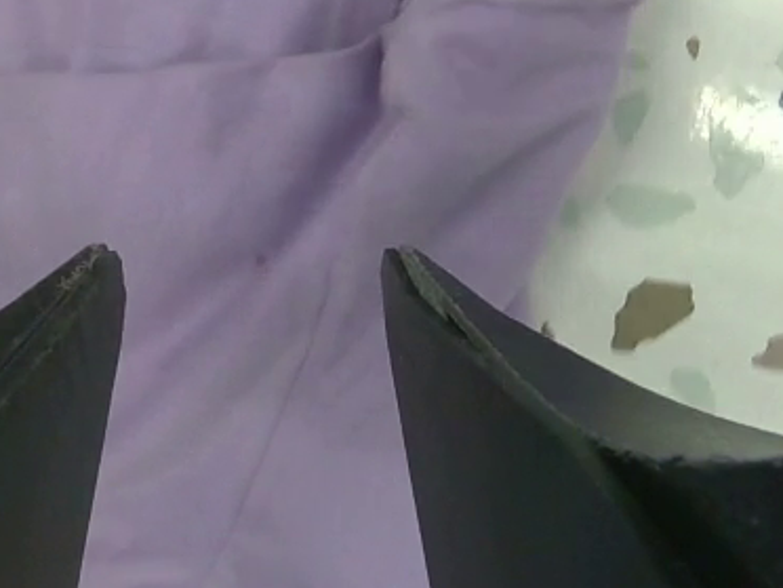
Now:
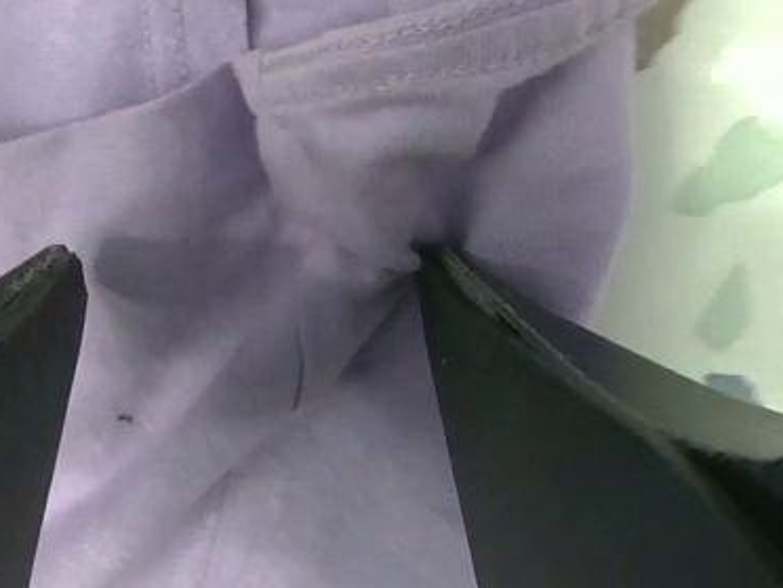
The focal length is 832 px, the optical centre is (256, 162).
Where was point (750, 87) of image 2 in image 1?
out of view
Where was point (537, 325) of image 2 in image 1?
on the gripper
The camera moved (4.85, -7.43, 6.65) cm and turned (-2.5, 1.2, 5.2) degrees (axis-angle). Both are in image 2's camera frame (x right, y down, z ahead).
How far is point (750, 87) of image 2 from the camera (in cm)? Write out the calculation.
Same point in image 1: out of view, so can't triangulate
Depth by eye ≈ 13.0 cm
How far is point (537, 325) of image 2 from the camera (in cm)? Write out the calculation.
Same point in image 1: it moves with the camera, so can't triangulate
Depth by eye ≈ 10.2 cm
